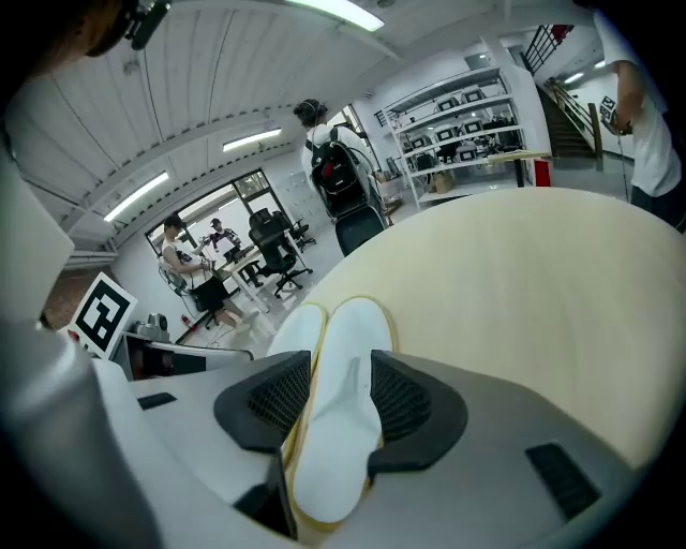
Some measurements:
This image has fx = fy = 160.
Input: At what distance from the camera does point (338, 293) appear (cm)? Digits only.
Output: 34.5
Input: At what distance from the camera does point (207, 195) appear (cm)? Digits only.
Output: 327.2
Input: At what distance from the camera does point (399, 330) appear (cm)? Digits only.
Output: 20.5
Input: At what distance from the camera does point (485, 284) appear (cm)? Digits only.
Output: 18.9
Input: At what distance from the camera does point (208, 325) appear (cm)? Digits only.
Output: 269.5
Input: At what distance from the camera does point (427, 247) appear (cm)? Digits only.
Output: 33.4
